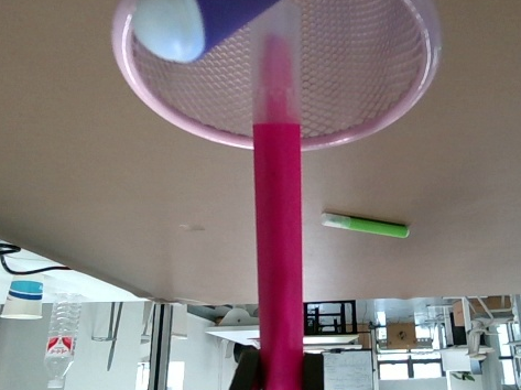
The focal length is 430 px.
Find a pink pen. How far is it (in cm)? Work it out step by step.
Position in the image: (278, 28)
Edges: (255, 203), (301, 203)
Span in the image = 301 - 255 = 46 px
Real span: about 1.4 cm
Depth = focal length * real span / span in the image = 430 * 1.4 / 46 = 13.1 cm
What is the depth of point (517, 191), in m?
0.464
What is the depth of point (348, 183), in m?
0.434
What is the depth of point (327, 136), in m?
0.162
